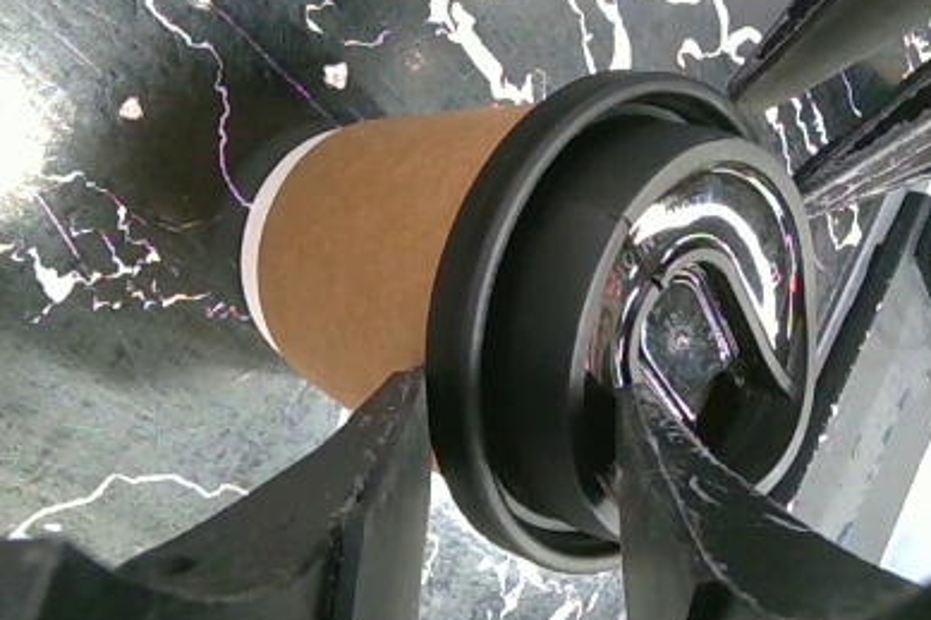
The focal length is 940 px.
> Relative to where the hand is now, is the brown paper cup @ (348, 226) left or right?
Horizontally, the brown paper cup @ (348, 226) is offset from the gripper to the left.
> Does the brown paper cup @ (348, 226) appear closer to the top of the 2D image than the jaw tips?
Yes.
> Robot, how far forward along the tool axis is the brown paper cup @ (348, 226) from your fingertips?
The brown paper cup @ (348, 226) lies ahead of the gripper tips, along the gripper axis, by 3.7 cm.
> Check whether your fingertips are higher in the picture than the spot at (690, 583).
Yes.
